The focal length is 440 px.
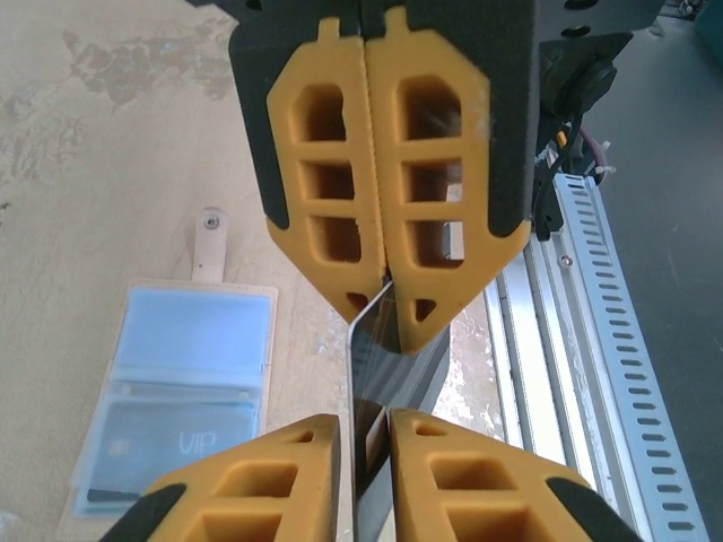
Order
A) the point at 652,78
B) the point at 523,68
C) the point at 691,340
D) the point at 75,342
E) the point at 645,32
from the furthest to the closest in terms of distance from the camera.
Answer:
the point at 645,32 → the point at 652,78 → the point at 691,340 → the point at 75,342 → the point at 523,68

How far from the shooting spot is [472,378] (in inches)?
12.47

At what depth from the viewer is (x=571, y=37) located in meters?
0.111

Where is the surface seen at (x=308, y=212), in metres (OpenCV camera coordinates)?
(-0.010, -0.011, 0.089)

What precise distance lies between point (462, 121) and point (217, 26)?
48.9 centimetres

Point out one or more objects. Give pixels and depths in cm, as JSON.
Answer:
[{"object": "card holder", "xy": [198, 333], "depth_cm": 30.0}]

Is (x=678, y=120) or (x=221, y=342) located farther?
(x=678, y=120)

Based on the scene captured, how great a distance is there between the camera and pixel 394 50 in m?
0.070

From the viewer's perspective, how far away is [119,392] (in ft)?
0.898

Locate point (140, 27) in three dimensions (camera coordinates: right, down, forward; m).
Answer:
(-0.223, -0.248, 0.449)

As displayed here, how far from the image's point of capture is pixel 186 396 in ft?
0.911

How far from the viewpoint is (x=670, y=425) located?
321mm

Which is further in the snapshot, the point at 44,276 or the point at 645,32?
the point at 645,32

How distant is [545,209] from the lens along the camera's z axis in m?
0.391

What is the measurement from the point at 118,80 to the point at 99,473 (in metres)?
0.342

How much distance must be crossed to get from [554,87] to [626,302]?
0.187m

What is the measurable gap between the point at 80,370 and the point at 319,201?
27.0cm

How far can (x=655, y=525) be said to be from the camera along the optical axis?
0.285m
